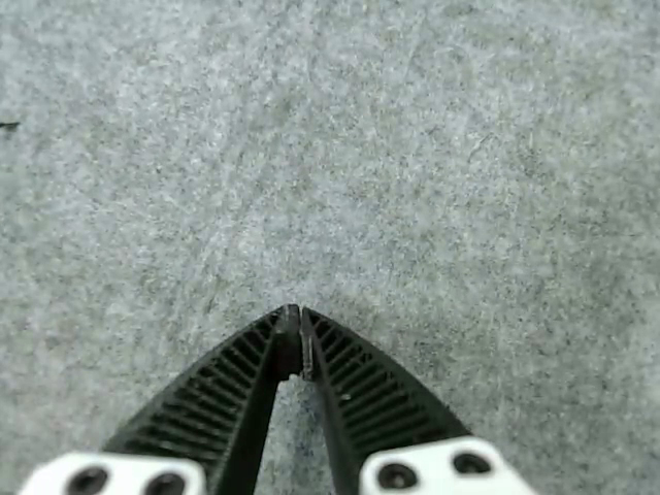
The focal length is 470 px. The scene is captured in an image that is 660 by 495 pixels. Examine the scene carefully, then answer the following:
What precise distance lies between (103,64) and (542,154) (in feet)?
0.489

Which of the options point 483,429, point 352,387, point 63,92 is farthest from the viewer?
point 63,92

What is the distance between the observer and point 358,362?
0.102m

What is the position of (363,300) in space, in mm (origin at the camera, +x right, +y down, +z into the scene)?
(14, 18, 142)

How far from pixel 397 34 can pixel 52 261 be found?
13.6 cm

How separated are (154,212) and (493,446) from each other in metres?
0.124

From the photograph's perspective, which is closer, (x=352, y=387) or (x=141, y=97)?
(x=352, y=387)

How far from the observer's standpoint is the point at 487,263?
0.462 ft

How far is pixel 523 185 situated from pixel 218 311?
3.99 inches

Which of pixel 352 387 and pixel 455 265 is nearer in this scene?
pixel 352 387

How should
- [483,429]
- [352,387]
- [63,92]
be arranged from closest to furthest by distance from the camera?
1. [352,387]
2. [483,429]
3. [63,92]

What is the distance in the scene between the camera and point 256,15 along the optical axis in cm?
16.1

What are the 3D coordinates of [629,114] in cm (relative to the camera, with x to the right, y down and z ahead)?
(9.6, -3.9, 14.4)

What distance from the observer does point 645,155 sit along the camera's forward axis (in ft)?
0.465

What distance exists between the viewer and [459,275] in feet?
0.462

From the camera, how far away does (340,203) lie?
0.148 m

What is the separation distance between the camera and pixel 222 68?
0.522ft

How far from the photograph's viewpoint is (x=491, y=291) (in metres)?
0.139

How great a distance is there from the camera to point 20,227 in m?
0.157

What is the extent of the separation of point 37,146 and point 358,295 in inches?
4.73

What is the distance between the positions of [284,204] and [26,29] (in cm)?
11.7

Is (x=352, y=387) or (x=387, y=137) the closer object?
(x=352, y=387)

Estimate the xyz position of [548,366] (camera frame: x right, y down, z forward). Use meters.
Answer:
(0.065, 0.036, 0.134)
